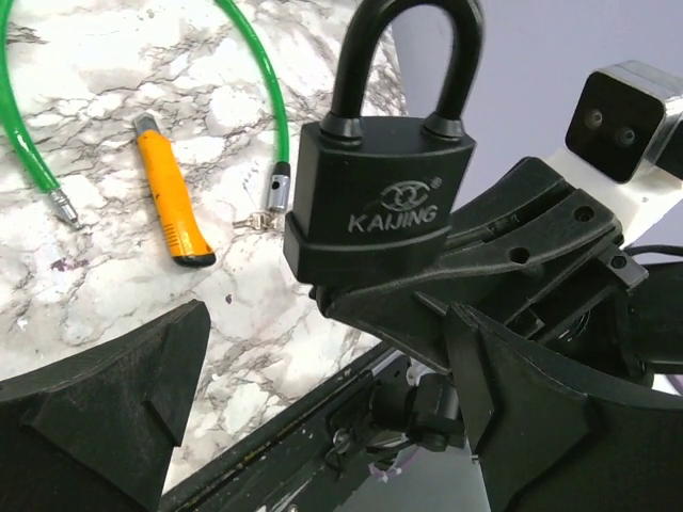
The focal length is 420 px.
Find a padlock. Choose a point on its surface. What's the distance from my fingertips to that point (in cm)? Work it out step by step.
Where the fingertips would meet: at (326, 314), depth ≈ 14.9 cm
Padlock: at (378, 178), depth ≈ 11.7 cm
Ahead = object depth − fingertip depth = 11.7 − 14.9 = -3.2 cm
Right of the fingertips ≈ 1.6 cm
Down from the fingertips ≈ -4.2 cm
Total distance = √(ahead² + right² + down²) = √((-3.2)² + 1.6² + (-4.2)²) = 5.5 cm
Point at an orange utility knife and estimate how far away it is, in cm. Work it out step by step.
Pixel: (188, 248)
Edge pixels: (138, 117), (197, 266)
Span in pixels = √((197 − 138)² + (266 − 117)²) = 160 px
Real span ≈ 14.0 cm
Depth = focal length × real span ÷ span in pixels = 420 × 14.0 ÷ 160 = 36.8 cm
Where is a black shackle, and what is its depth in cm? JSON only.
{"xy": [374, 16], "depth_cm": 9.8}
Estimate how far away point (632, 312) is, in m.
0.223
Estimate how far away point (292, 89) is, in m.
0.519
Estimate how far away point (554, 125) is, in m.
0.634
